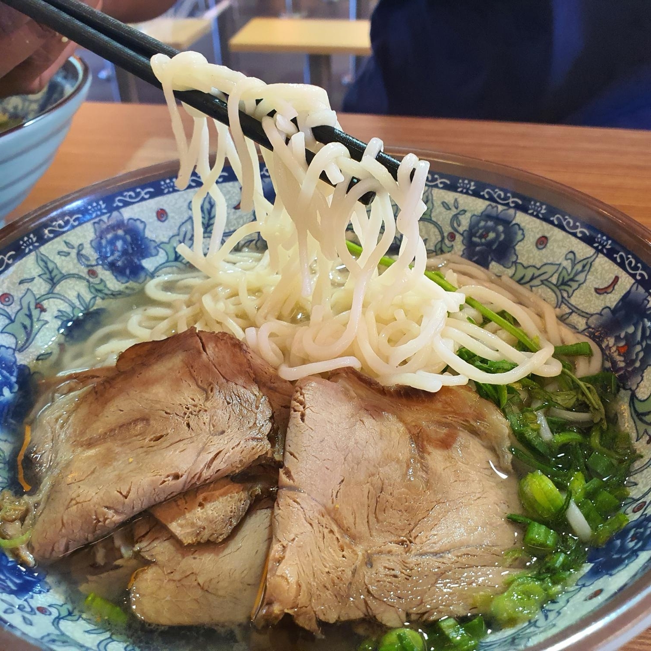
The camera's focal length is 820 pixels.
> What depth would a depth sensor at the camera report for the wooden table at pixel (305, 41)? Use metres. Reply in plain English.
The distance between the lens and the wooden table at pixel (305, 41) is 2.9 m.
